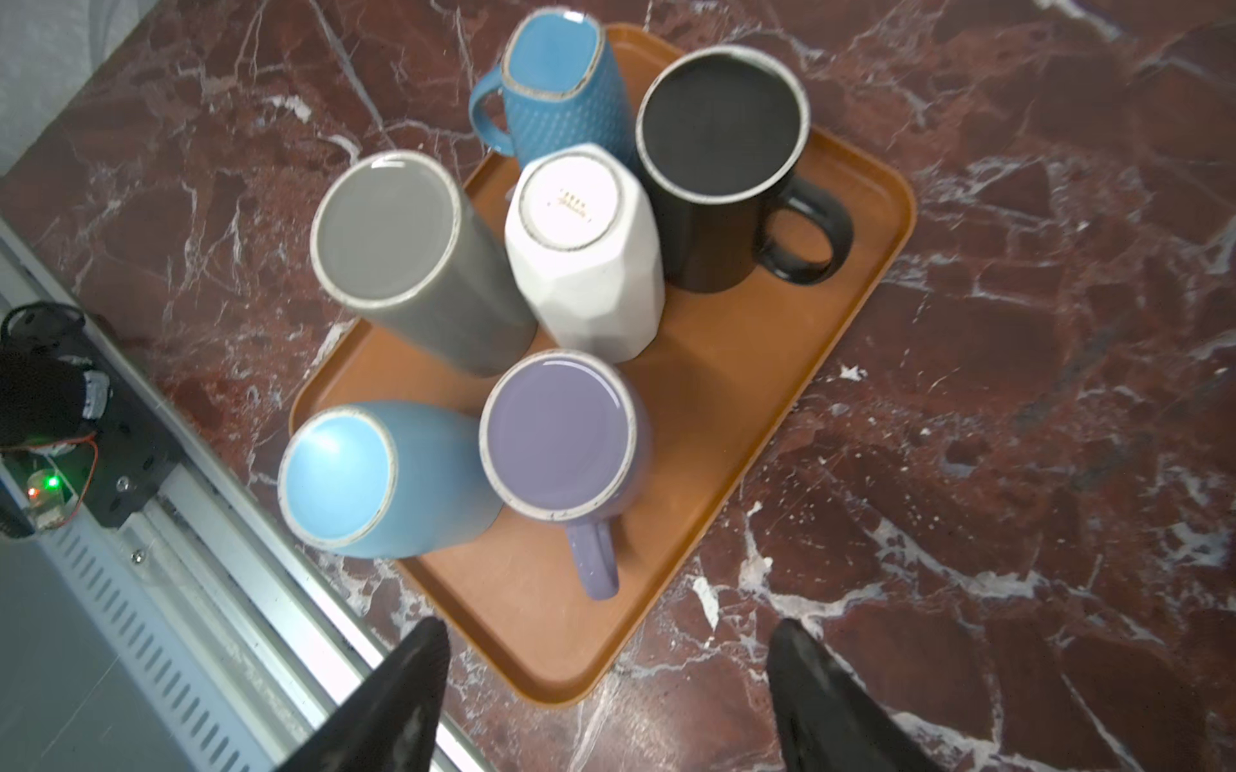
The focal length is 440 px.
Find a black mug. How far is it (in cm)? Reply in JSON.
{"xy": [723, 124], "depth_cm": 20.9}
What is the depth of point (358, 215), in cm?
20.6
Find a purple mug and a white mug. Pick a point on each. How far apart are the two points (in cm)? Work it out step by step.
Purple mug: at (564, 419), depth ≈ 20.1 cm
White mug: at (581, 229), depth ≈ 19.0 cm
Offset in the image plane ≈ 7.9 cm
Depth offset = 20.1 - 19.0 = 1.1 cm
Distance = √(offset in the image plane² + depth offset²) = √(7.9² + 1.1²) = 8.0 cm
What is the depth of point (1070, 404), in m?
0.252
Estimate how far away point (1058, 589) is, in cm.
23.7
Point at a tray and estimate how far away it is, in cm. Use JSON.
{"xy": [731, 360], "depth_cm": 28.1}
